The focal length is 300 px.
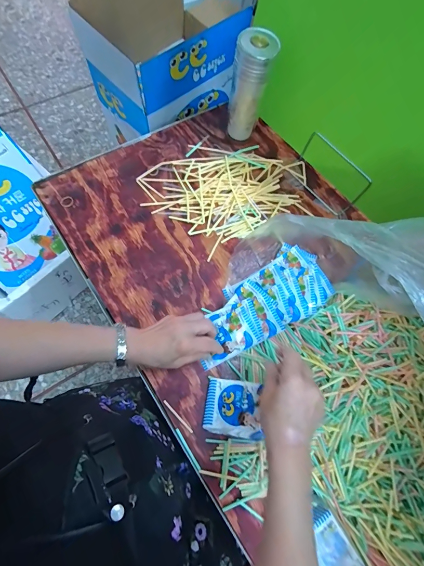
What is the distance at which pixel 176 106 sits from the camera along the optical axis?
68.4cm

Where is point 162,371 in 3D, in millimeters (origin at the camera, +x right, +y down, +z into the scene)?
(-77, 140, 470)

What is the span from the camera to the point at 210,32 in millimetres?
589

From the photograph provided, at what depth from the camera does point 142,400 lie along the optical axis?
0.478 meters

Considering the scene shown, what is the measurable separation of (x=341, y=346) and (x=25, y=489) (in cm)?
42.4

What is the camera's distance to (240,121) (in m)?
0.594

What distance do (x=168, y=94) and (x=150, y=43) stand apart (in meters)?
0.265

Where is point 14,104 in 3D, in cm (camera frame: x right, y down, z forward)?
(-92.9, -83.6, 140.0)

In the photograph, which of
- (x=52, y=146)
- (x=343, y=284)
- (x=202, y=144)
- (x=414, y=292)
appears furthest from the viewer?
(x=52, y=146)

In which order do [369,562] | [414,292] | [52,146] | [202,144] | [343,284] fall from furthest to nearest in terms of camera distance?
[52,146], [202,144], [343,284], [369,562], [414,292]

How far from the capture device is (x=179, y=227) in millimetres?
561

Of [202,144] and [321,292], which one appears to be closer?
[321,292]

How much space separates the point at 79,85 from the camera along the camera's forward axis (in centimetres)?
145.7

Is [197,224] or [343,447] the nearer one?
[343,447]

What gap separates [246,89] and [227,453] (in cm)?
60.2

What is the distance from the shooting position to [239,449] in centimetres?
43.9

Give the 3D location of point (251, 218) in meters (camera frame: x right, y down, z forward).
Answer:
(0.077, -0.125, 0.577)

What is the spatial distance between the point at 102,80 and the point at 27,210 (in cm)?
44.2

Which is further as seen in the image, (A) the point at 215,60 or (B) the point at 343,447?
(A) the point at 215,60

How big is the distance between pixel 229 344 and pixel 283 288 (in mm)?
125

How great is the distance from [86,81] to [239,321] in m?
1.599

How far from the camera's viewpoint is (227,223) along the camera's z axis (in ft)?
1.857

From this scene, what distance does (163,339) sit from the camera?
0.409 m
